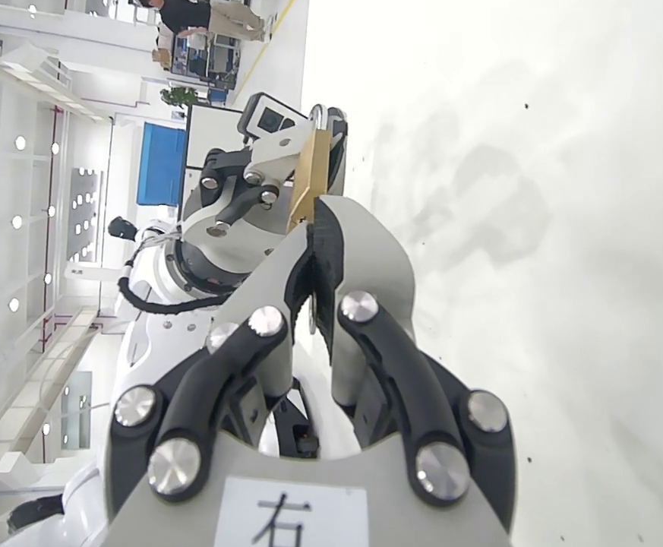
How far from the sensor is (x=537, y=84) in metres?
0.180

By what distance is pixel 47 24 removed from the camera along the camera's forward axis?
3.371 m

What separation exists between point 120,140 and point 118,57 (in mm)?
1556

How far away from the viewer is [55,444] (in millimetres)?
5180

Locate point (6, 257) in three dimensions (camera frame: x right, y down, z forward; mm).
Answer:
(-4432, -165, 4454)

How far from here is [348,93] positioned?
14.96 inches

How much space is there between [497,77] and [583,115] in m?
0.061

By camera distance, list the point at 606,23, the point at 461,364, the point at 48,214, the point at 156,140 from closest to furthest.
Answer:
the point at 606,23 < the point at 461,364 < the point at 156,140 < the point at 48,214

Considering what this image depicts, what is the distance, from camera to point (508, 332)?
8.14 inches

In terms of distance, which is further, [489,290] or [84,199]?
[84,199]

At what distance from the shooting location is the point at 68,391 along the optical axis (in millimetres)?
5253

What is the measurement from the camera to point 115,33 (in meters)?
3.737

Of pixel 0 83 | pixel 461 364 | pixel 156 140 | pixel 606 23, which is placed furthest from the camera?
pixel 0 83

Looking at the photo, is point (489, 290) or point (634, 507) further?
point (489, 290)

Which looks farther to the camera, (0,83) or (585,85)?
(0,83)

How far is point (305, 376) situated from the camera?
1.693 feet

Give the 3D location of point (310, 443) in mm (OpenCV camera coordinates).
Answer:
(-24, 194, 451)

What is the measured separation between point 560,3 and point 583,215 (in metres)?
0.103

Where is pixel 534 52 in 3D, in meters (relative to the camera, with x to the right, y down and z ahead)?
(0.105, -0.113, 0.180)

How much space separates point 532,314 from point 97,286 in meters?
6.670

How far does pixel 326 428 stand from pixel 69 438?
6.608 m

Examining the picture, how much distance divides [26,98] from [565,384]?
649.6 cm

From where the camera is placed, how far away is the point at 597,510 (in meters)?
0.167
